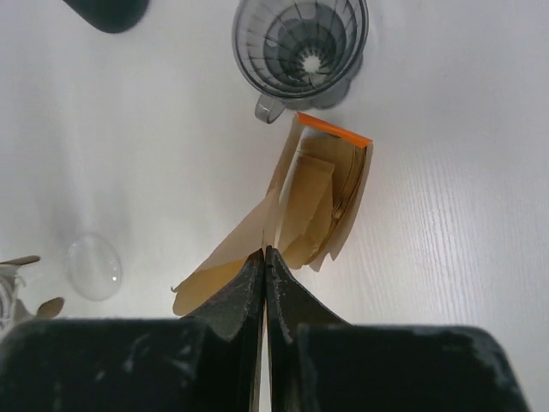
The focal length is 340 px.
Where along the depth axis is point column 449, row 255, counting from the camera? Tell me briefly. -> Somewhere near 31.8 cm.
Is it more than 19 cm from the camera to point column 450, row 205? Answer yes or no. -> Yes
please estimate depth for point column 56, row 289
Tell me briefly. -> Maybe 43.8 cm.
Are the camera and point column 242, row 103 separated by more than 30 cm? Answer yes or no. -> Yes
Could you estimate how far point column 398, row 74 is from the camera? Tell me briefly. -> Its depth is about 31.5 cm.
Can you measure point column 398, row 74 to point column 56, row 289? Tell me briefly. -> roughly 48.3 cm
